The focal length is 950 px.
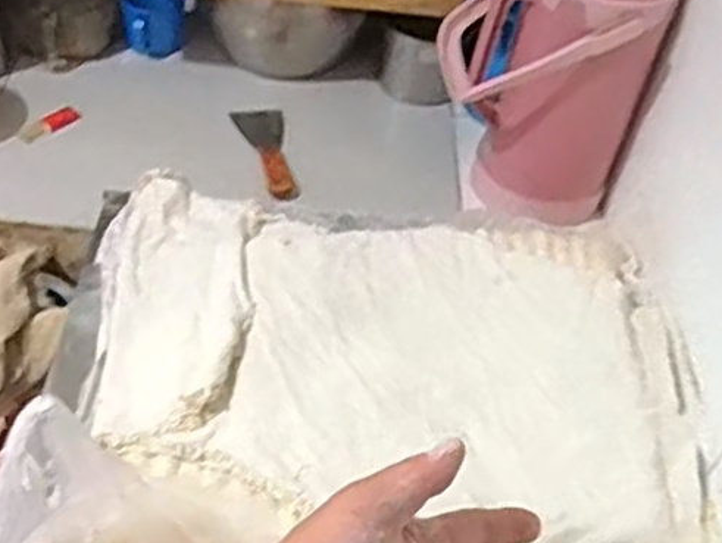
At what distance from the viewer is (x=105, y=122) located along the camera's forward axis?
50.32 inches

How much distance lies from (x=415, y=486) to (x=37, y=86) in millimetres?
1050

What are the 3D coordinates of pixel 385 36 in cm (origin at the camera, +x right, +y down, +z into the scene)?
(3.1, -31.0, 129.7)

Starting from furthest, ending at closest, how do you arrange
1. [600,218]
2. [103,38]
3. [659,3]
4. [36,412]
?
[103,38] > [600,218] > [659,3] > [36,412]

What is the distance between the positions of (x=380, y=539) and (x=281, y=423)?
45.5 cm

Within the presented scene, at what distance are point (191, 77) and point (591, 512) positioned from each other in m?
0.834

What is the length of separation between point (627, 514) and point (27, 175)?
2.721 feet

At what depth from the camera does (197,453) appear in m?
0.793

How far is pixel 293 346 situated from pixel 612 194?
19.94 inches

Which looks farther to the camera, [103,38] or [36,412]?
[103,38]

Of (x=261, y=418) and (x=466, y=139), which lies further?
(x=466, y=139)

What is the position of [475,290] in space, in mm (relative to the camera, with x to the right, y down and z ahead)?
(111, 19, 943)

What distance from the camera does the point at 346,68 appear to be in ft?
4.444

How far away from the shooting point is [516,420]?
840 mm

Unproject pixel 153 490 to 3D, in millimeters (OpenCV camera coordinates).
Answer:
(-153, 161, 683)

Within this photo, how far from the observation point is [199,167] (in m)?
1.288

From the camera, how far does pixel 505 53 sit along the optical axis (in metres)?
1.095

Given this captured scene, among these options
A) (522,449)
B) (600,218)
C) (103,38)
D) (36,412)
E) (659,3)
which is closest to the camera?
(36,412)

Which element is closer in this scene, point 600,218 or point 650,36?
point 650,36

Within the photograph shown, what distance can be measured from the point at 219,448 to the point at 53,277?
41.8 cm

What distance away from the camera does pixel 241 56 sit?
4.356 feet

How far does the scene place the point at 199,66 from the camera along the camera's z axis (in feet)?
4.364

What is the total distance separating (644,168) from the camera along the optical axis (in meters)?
1.134
